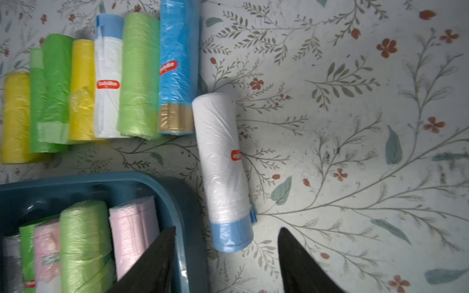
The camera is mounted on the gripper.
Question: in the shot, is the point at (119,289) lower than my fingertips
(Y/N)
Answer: Y

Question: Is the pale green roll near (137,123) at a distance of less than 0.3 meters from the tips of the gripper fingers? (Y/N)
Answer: Y

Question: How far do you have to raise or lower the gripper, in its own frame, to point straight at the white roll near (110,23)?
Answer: up 0.121 meters

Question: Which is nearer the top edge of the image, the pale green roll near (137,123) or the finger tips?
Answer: the pale green roll near (137,123)

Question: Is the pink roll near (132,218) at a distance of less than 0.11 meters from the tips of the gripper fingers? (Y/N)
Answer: N

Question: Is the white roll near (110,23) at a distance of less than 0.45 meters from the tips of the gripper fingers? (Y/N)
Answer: Y

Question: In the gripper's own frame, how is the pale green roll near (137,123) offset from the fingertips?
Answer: left 0.101 meters / up 0.025 meters / forward 0.109 meters

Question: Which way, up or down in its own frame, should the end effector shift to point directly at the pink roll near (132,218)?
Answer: down

